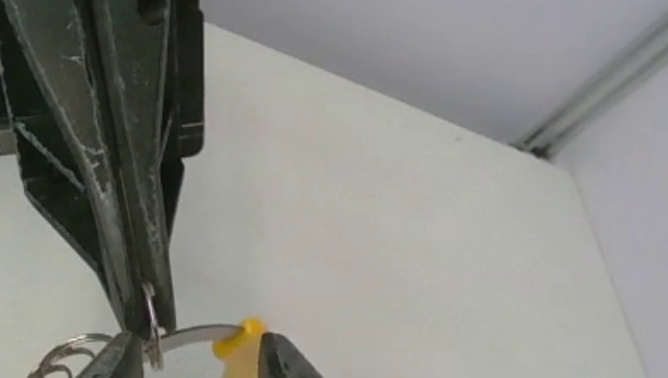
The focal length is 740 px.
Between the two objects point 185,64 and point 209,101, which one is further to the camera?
point 209,101

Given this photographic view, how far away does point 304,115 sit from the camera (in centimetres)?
70.9

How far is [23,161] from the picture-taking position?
21.5 cm

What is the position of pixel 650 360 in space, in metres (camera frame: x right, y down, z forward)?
(0.306, 0.170, 0.768)

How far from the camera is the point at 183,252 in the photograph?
0.52m

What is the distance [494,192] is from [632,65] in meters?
0.22

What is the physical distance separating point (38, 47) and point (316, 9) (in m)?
0.64

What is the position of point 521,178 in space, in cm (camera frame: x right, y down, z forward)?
(20.2, -0.9, 86.2)

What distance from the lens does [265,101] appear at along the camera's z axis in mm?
687

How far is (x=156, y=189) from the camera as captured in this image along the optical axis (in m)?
0.18

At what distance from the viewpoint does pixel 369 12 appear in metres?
0.81

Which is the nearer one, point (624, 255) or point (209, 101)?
point (209, 101)

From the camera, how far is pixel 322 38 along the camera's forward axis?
0.82 meters

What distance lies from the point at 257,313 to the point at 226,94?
0.729 feet

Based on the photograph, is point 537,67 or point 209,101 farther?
point 537,67

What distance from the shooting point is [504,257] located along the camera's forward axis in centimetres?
75.0

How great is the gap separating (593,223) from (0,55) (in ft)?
2.58
